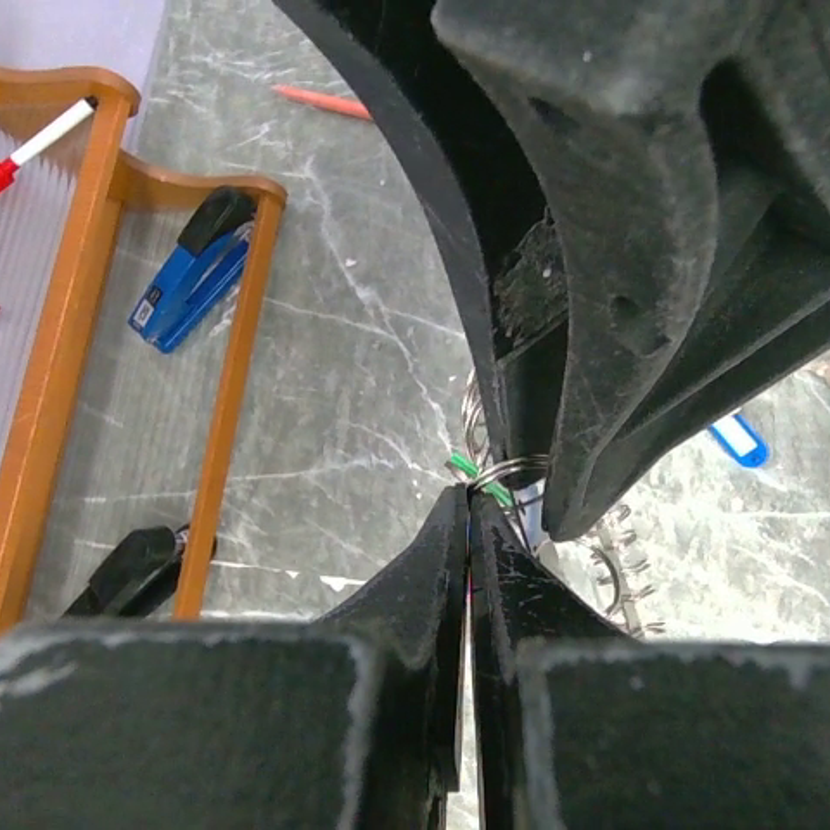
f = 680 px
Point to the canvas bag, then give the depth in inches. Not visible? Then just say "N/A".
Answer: N/A
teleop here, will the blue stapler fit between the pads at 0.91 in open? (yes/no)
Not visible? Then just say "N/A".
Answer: no
